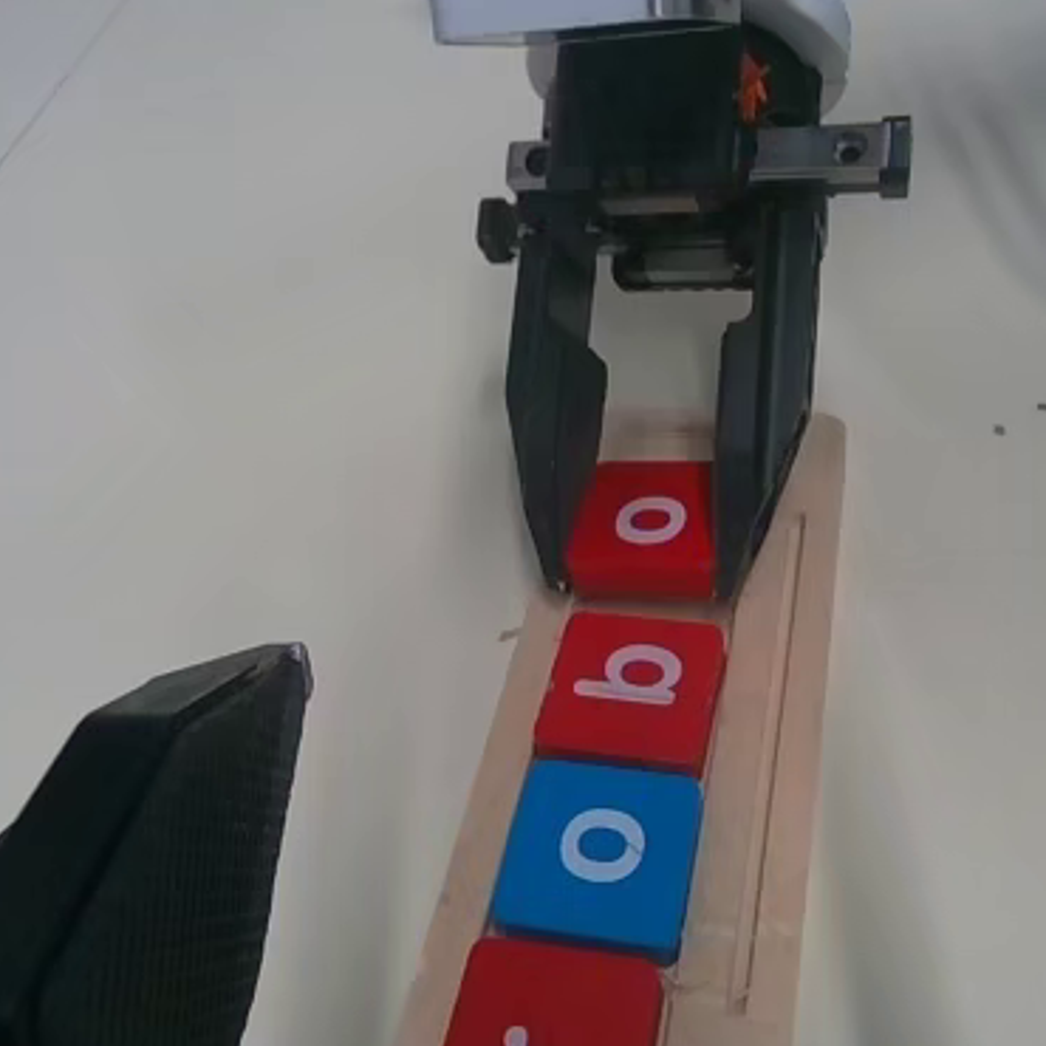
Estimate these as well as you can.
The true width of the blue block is three centimetres.
